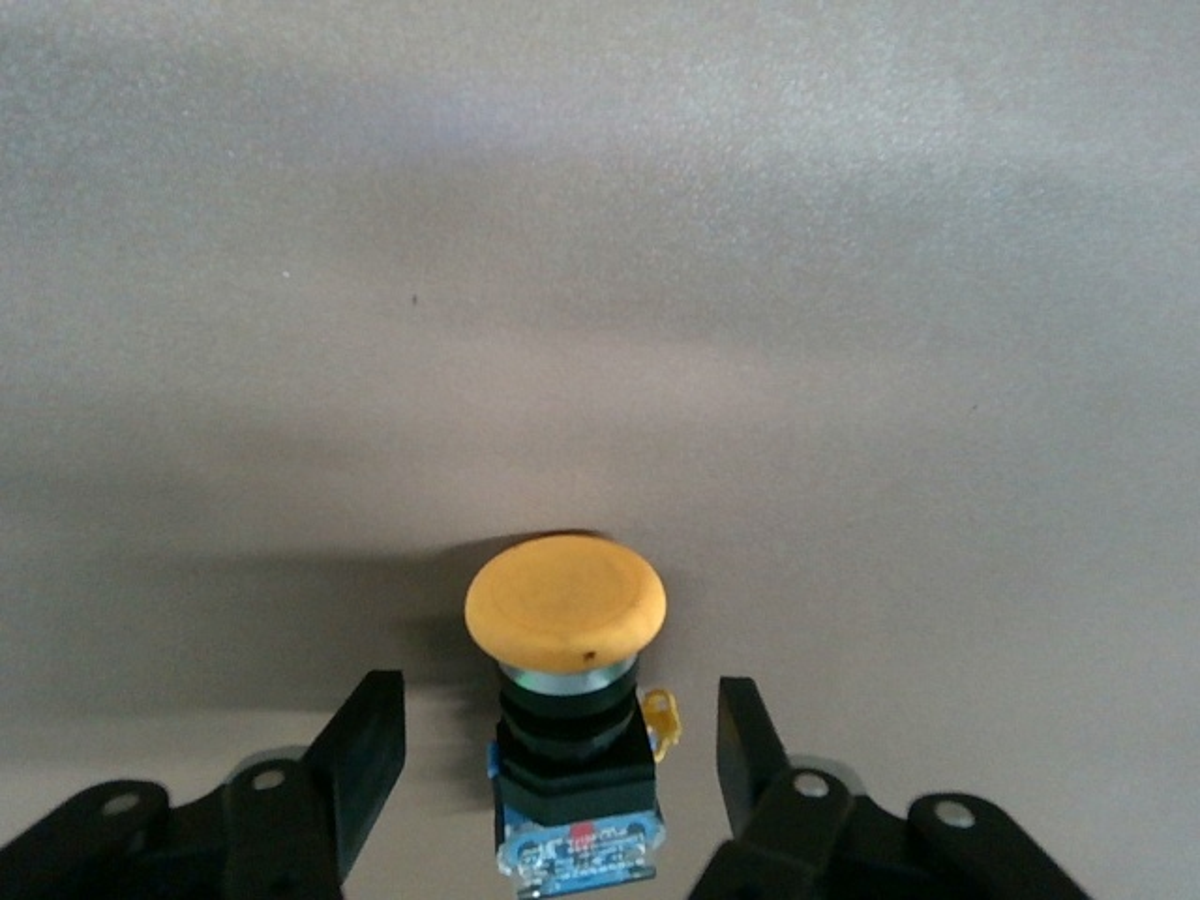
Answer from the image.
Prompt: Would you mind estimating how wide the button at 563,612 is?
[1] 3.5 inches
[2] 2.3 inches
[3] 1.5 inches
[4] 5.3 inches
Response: 3

